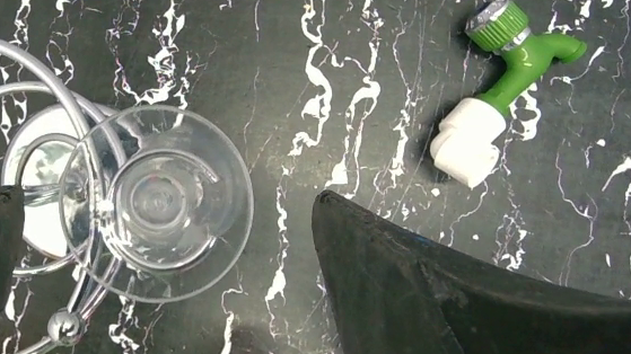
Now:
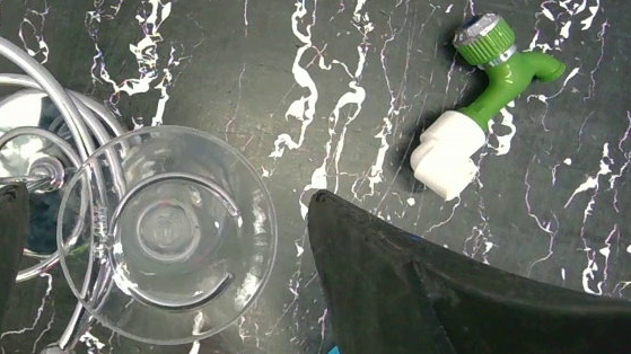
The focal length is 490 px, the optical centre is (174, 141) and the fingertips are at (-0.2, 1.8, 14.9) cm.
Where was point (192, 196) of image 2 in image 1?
[179, 169]
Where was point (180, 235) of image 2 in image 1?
[169, 205]
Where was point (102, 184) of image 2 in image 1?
[97, 160]
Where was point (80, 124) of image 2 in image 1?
[76, 110]
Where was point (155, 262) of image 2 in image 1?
[146, 229]
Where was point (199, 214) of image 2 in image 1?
[185, 186]
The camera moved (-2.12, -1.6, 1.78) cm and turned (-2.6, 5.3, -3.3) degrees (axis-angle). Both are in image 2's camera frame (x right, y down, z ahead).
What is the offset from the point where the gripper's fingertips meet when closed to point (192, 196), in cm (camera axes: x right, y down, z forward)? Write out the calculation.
Match in image 1: (179, 169)
Lens distortion: small
Without the rotation = (179, 169) rotated by (2.6, -5.3, 3.3) degrees = (133, 146)
Shift in x = 133 - 192 = -59 px
Pixels from centre = 133 - 174 = -41 px
Depth = (focal length · move right - pixels from centre · move ahead) / shift = (490 · (-2.12) - (-41) · 1.78) / (-59) = (-1038.8 - (-72.98)) / (-59) = -965.82 / (-59) = 16.4 cm
Right of the camera = (x - centre x) · depth / focal length = (192 - 174) · 16.4 / 490 = 0.6 cm
Down from the camera = (y - centre y) · depth / focal length = (196 - 141) · 16.4 / 490 = 1.8 cm
Offset = (right, down, depth) - fingertips = (0.6, 1.8, 16.4) - (-0.2, 1.8, 14.9) = (0.8, 0.0, 1.5) cm
Between the fingers? maybe
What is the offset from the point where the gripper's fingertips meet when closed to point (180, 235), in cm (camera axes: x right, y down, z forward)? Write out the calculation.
Match in image 1: (169, 205)
Lens distortion: small
Without the rotation = (169, 205) rotated by (2.6, -5.3, 3.3) degrees = (121, 181)
Shift in x = 121 - 180 = -59 px
Pixels from centre = 121 - 174 = -53 px
Depth = (focal length · move right - pixels from centre · move ahead) / shift = (490 · (-2.12) - (-53) · 1.78) / (-59) = (-1038.8 - (-94.34)) / (-59) = -944.46 / (-59) = 16.0 cm
Right of the camera = (x - centre x) · depth / focal length = (180 - 174) · 16.0 / 490 = 0.2 cm
Down from the camera = (y - centre y) · depth / focal length = (235 - 141) · 16.0 / 490 = 3.1 cm
Offset = (right, down, depth) - fingertips = (0.2, 3.1, 16.0) - (-0.2, 1.8, 14.9) = (0.4, 1.3, 1.1) cm
Between the fingers? maybe
